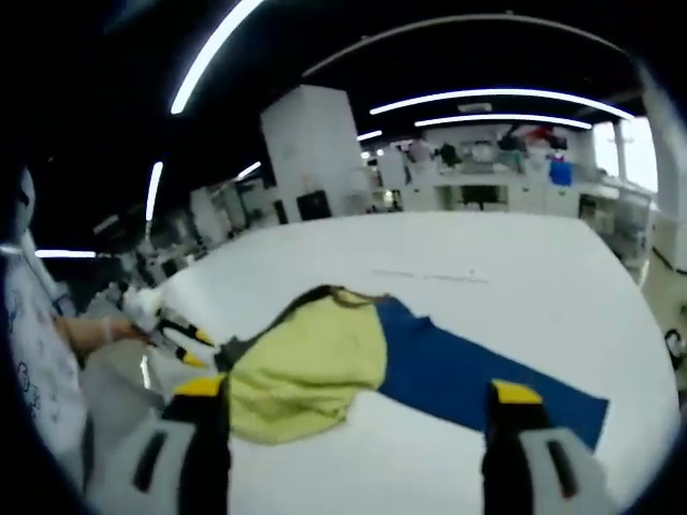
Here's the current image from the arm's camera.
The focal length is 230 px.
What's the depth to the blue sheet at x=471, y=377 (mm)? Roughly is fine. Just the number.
242

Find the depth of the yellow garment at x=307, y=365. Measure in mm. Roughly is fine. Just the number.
294

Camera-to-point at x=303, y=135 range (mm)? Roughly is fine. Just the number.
2566

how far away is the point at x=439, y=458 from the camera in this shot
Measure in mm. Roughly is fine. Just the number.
163

